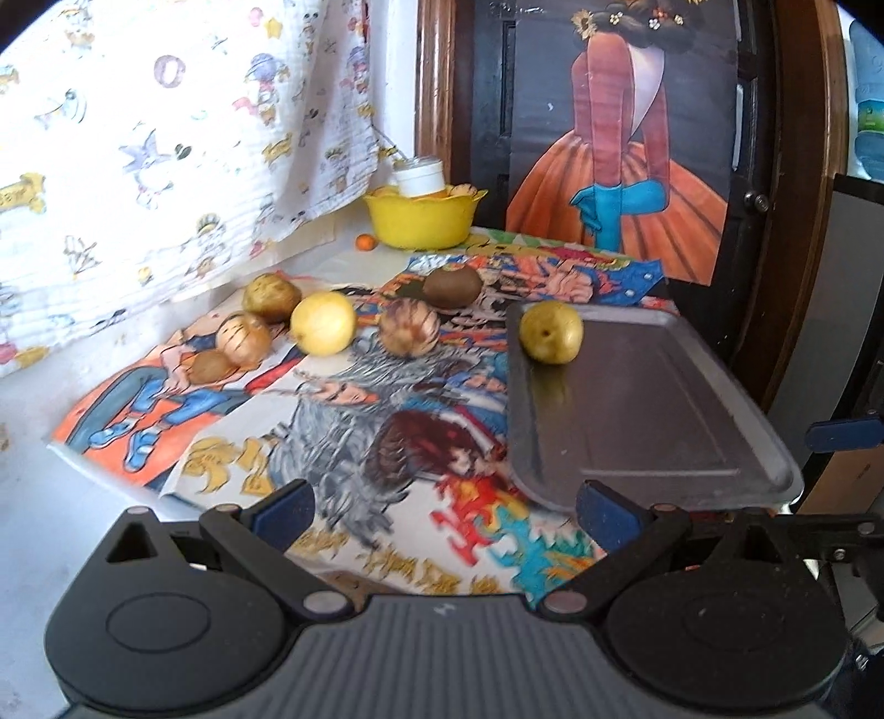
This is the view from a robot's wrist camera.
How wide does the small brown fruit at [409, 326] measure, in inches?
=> Approximately 1.9 inches
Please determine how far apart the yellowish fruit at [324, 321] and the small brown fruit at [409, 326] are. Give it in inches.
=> Approximately 2.8 inches
